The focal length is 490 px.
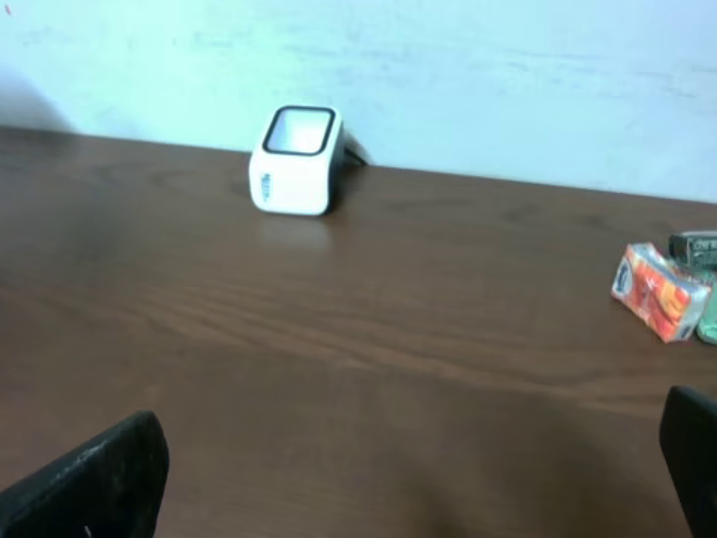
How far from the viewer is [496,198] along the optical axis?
577 mm

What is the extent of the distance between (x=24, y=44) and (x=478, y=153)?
25.47 inches

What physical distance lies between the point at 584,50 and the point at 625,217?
0.191 metres

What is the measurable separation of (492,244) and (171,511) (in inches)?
14.28

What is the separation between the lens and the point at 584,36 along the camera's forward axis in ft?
1.629

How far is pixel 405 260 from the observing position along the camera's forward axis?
1.568ft

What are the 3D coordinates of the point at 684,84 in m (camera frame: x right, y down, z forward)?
(0.354, -0.201, 0.492)

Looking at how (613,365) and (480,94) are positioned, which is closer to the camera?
(613,365)

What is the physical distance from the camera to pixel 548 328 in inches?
15.50

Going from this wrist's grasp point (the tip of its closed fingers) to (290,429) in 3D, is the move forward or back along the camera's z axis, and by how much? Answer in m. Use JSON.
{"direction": "forward", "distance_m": 0.233}

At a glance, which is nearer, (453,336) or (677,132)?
(453,336)

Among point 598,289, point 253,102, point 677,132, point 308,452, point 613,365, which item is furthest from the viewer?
point 253,102

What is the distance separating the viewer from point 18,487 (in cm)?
6.9

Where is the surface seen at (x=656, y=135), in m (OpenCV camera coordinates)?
(0.346, -0.155, 0.530)

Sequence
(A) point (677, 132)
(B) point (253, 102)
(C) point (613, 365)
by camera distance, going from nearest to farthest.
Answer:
1. (C) point (613, 365)
2. (A) point (677, 132)
3. (B) point (253, 102)

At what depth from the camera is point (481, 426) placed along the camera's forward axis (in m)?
0.321

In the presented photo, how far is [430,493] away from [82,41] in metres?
0.721

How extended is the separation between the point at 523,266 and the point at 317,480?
0.928 ft

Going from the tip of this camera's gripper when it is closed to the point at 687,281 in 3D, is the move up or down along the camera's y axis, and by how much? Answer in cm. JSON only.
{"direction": "up", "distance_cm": 2.4}

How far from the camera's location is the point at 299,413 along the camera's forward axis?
1.109 ft

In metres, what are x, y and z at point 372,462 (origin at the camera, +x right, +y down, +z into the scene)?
(0.010, 0.122, 0.305)

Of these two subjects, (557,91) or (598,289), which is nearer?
(598,289)

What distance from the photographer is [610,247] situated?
487mm

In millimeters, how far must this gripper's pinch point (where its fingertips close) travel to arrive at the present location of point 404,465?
227

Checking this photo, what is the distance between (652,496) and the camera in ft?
0.905

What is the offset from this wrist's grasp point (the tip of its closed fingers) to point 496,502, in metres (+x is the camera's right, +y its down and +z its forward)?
(0.074, 0.104, 0.185)

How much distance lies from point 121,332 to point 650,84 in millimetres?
580
